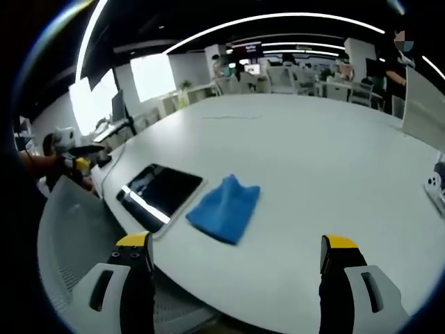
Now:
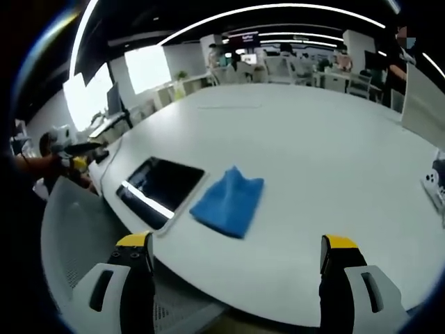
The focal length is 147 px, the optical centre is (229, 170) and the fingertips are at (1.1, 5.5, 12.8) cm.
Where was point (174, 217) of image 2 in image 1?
[169, 222]
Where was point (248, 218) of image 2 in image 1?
[244, 225]
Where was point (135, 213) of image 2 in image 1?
[133, 217]
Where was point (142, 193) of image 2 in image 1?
[141, 198]
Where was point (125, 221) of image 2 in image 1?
[124, 225]
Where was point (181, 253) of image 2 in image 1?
[175, 257]
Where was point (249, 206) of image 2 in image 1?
[245, 213]
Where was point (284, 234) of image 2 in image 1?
[280, 241]
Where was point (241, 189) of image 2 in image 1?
[237, 196]
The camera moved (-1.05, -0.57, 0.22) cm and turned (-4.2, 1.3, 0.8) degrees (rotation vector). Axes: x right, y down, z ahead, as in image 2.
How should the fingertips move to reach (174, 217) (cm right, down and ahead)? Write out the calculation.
Same point in image 1: (169, 222)
Lens distortion: small
Without the rotation = (169, 222) rotated by (4.2, -1.3, -0.8) degrees = (167, 211)
Shift in x = 167 − 174 = -7 px, too small to triangulate
Depth ≈ 22.7 cm
Right of the camera ≈ -9.4 cm
Down from the camera ≈ 7.9 cm
Offset = (right, down, depth) − fingertips = (-9.4, 7.9, 22.7) − (1.1, 5.5, 12.8) = (-10.5, 2.4, 9.9) cm
If I closed now, would that point be between the fingertips? no
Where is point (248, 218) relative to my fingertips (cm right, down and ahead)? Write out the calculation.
Same point in image 1: (244, 225)
Lens distortion: small
Without the rotation = (244, 225) rotated by (4.2, -1.3, -0.8) degrees = (241, 213)
Shift in x = 241 − 248 = -7 px, too small to triangulate
Depth ≈ 20.1 cm
Right of the camera ≈ 2.7 cm
Down from the camera ≈ 6.9 cm
Offset = (right, down, depth) − fingertips = (2.7, 6.9, 20.1) − (1.1, 5.5, 12.8) = (1.6, 1.4, 7.3) cm
If I closed now, would that point be between the fingertips? no
